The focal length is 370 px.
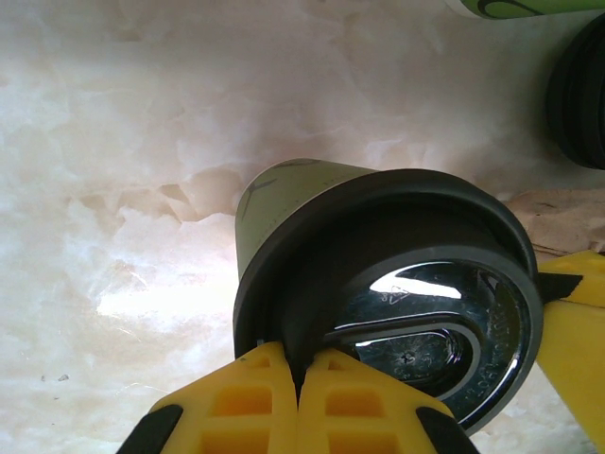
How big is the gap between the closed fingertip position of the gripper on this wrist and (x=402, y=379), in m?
0.030

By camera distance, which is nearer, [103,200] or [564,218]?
[103,200]

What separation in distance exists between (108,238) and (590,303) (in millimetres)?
198

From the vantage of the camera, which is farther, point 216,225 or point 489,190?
point 489,190

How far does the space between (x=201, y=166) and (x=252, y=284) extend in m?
0.109

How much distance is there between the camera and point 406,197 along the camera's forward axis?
0.086 meters

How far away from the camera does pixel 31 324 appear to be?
0.613 ft

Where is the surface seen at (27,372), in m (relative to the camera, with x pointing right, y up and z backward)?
(-0.142, -0.075, -0.195)

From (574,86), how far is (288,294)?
208 millimetres

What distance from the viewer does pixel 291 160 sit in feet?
0.636

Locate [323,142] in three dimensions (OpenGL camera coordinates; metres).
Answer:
(0.015, 0.046, -0.196)

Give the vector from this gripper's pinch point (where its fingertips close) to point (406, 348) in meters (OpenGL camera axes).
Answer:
(0.028, 0.003, -0.003)

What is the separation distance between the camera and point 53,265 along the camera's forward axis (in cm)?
18.0

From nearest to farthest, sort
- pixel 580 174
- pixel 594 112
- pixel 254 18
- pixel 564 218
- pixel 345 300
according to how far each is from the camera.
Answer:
1. pixel 345 300
2. pixel 254 18
3. pixel 594 112
4. pixel 564 218
5. pixel 580 174

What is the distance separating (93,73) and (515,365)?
0.190 metres

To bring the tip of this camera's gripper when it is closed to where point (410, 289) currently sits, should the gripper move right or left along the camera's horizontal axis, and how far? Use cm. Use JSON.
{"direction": "right", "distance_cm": 2.6}

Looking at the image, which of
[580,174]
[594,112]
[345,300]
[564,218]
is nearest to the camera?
[345,300]

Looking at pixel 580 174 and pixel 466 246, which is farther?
pixel 580 174

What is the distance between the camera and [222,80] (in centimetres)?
17.3

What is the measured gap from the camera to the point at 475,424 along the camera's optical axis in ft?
0.363

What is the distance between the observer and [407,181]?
8.6 centimetres

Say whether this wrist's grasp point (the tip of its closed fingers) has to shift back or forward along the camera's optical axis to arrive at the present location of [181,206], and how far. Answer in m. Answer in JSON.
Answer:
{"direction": "forward", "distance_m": 0.094}

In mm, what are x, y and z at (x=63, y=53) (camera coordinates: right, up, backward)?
(-97, 74, -154)

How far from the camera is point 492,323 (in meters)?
0.095

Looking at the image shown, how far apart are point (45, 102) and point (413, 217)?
16.1 cm

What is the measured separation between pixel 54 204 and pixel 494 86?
0.792 ft

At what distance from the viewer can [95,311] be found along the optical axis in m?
0.194
